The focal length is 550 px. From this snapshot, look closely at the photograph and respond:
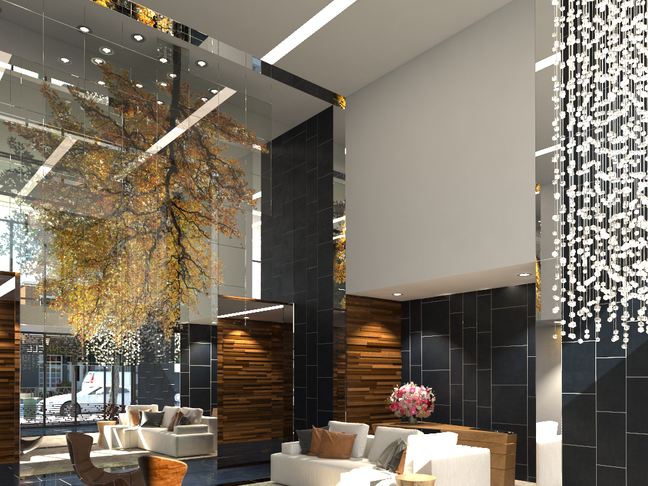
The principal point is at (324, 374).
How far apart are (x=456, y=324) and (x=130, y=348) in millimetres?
4876

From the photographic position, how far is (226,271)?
778 centimetres

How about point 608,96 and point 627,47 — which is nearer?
point 608,96

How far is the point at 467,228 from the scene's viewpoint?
22.8 feet

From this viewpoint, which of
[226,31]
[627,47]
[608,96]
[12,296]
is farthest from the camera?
[12,296]

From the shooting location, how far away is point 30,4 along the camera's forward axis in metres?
6.54

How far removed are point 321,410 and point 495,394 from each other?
9.20 ft

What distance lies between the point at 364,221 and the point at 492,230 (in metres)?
2.31

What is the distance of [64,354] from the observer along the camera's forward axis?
285 inches

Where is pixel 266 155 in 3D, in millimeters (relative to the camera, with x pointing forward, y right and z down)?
(8234, -874, -3301)

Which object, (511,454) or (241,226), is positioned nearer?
(511,454)

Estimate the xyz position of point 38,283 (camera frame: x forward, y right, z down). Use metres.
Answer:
(7.05, -3.68, -1.17)

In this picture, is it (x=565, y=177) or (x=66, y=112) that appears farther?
(x=66, y=112)

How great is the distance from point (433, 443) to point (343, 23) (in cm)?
535

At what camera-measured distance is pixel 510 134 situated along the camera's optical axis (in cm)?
648

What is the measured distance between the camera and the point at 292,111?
9162mm

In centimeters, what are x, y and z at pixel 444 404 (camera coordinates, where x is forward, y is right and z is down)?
(878, 194, 48)

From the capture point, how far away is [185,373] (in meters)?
8.36

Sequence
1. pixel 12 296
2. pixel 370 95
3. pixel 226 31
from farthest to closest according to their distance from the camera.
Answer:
pixel 12 296
pixel 370 95
pixel 226 31

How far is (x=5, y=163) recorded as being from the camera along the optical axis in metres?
6.00

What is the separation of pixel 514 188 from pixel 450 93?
175 centimetres

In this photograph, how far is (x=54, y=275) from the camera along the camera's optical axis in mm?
6315

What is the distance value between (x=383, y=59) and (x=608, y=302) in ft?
15.4
